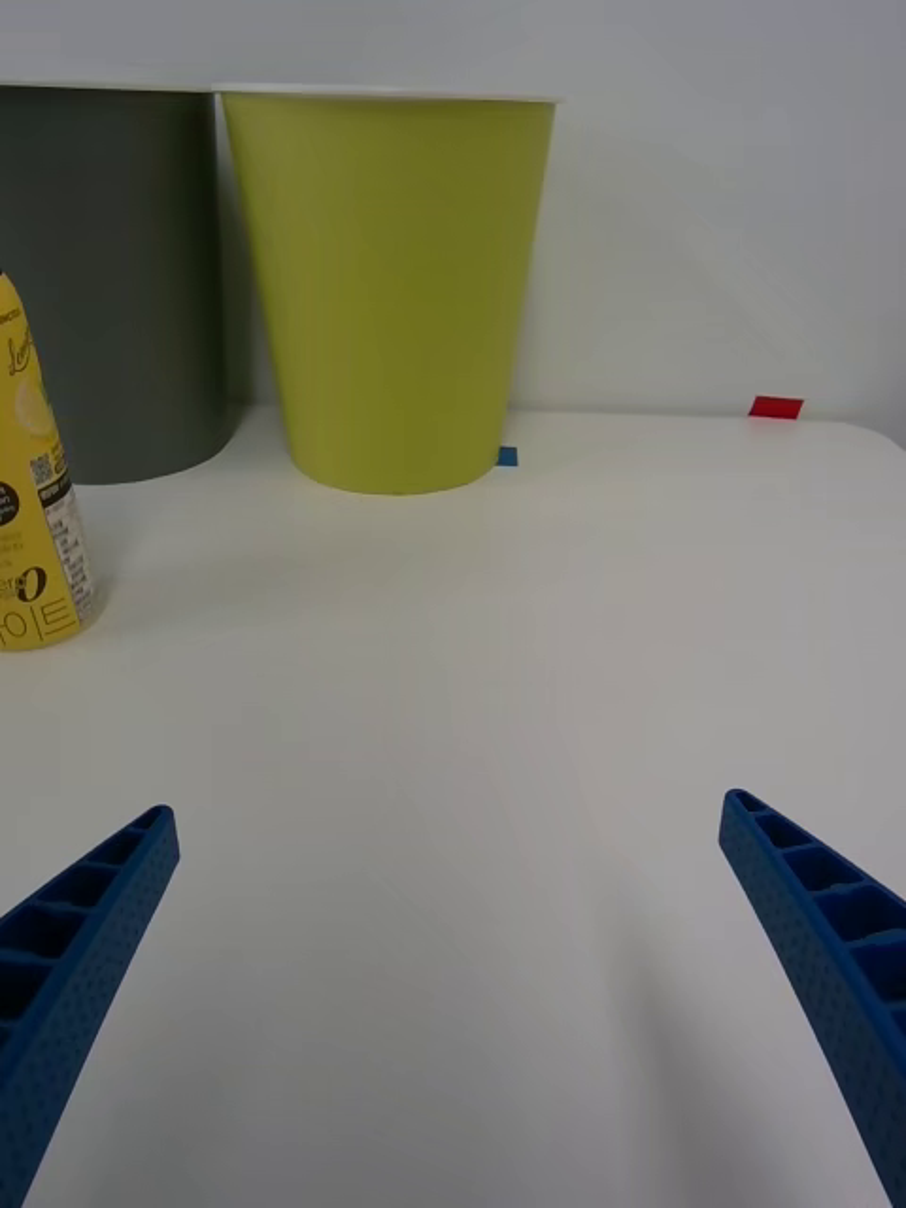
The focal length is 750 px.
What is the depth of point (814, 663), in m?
0.36
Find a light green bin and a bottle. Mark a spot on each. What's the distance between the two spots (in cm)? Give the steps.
Light green bin: pixel (393, 284), depth ≈ 41.7 cm
Bottle: pixel (33, 491), depth ≈ 31.6 cm
Offset in the image plane ≈ 19.9 cm
Depth offset = 41.7 − 31.6 = 10.1 cm
Straight-line distance = √(offset in the image plane² + depth offset²) = √(19.9² + 10.1²) = 22.3 cm
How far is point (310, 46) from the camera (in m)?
0.51
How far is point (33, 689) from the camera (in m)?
0.33
